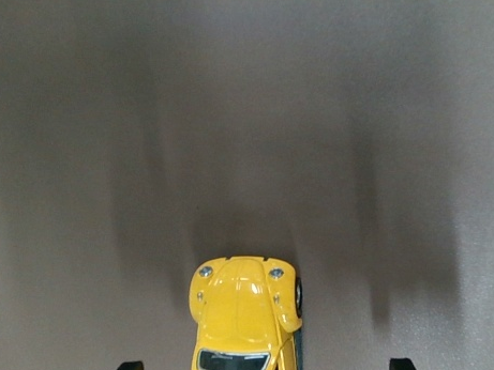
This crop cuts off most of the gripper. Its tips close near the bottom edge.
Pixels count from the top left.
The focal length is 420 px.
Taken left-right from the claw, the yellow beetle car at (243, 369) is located 8 mm to the left.
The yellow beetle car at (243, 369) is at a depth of 151 mm.
